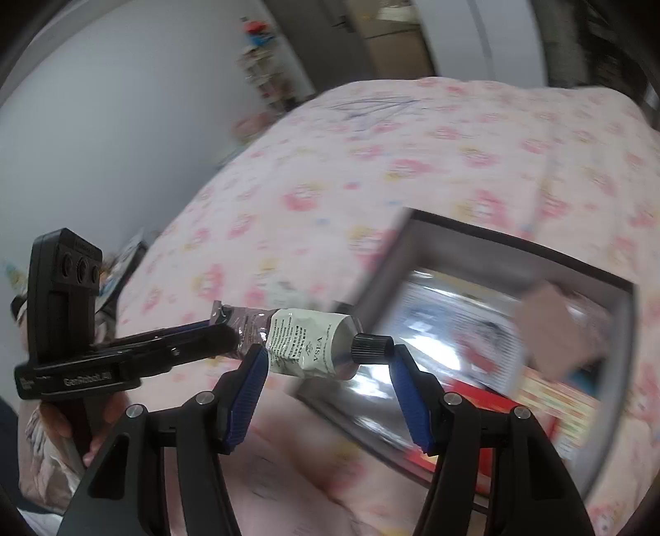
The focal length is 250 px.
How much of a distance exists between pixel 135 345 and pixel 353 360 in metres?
0.101

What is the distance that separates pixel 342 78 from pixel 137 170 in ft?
6.537

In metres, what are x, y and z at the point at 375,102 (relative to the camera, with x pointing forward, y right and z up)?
(0.759, 0.182, 0.662)

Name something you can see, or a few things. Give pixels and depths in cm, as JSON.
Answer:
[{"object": "black cap", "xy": [371, 349], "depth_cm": 10.2}]

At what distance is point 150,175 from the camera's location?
4.870ft

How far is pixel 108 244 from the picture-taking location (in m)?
1.382

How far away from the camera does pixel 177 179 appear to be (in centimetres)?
164.7

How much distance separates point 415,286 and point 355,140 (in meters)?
0.522

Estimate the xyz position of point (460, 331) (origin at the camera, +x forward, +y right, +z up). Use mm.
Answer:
(234, 139, -51)

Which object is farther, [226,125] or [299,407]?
[226,125]

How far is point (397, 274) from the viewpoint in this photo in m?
0.283

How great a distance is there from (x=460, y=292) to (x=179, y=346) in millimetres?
273

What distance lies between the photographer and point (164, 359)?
0.102 metres

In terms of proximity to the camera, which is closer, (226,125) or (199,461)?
(199,461)

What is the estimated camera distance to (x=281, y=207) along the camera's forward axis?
1.752 feet

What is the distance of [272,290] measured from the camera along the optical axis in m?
0.419

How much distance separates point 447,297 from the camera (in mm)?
261

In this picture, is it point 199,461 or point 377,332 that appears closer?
point 199,461
